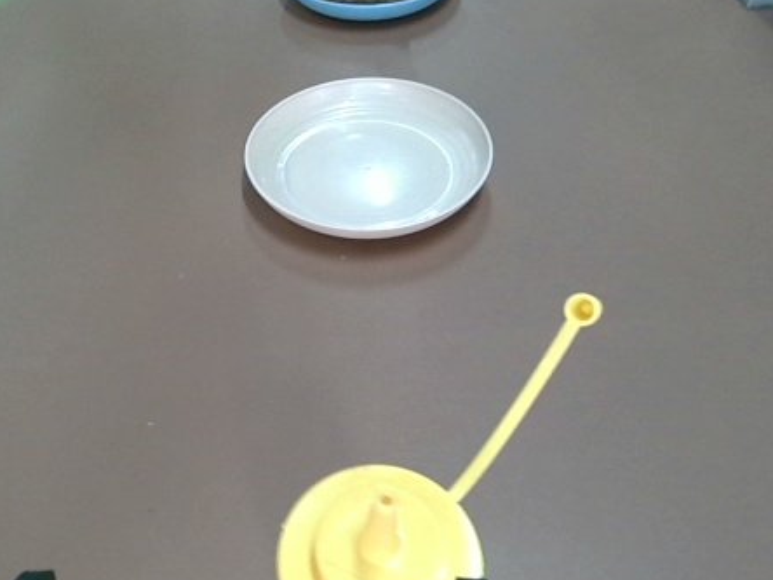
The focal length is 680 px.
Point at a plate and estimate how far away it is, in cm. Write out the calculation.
Location: (357, 157)
Opposite edges: (244, 157), (491, 157)
Apparent size = 491 - 244 = 247 px
Physical size ~ 19.8 cm
Depth = focal length * physical size / apparent size = 680 * 19.8 / 247 = 54.5 cm
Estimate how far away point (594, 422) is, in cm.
40.4
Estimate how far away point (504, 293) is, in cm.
46.9
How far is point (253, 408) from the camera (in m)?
0.426
